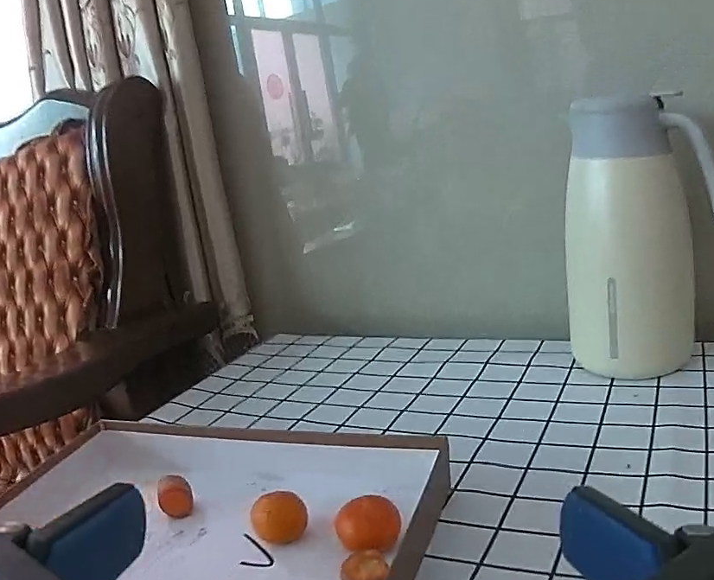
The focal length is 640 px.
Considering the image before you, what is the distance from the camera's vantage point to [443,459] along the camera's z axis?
17.05 inches

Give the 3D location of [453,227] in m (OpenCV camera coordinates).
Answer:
(0.117, -0.077, 0.782)

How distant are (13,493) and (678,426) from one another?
0.556m

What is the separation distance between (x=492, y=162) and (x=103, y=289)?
1.714 feet

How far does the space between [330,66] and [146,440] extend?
1.701ft

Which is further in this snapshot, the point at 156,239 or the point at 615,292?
the point at 156,239

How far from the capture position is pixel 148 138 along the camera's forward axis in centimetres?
85.0

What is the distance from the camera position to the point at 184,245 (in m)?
0.910

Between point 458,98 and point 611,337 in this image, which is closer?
point 611,337

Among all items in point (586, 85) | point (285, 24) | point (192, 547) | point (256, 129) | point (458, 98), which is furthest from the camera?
point (256, 129)

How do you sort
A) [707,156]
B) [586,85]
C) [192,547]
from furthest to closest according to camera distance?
[586,85]
[707,156]
[192,547]

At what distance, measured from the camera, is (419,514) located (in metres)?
0.374

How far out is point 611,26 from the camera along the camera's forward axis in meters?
0.631

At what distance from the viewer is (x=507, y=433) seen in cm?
53.3

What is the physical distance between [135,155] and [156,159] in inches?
1.72

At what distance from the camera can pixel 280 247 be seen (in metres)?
0.912

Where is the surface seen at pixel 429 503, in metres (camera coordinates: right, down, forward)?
(0.047, 0.137, 0.400)

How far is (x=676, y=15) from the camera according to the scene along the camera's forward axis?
1.946ft

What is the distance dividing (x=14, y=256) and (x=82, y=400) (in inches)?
13.68

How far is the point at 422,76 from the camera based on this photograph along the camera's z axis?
75.1 centimetres

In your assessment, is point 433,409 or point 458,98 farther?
point 458,98

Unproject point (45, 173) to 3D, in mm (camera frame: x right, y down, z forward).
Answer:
(-450, -176, 851)

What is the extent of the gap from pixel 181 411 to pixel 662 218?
0.532m
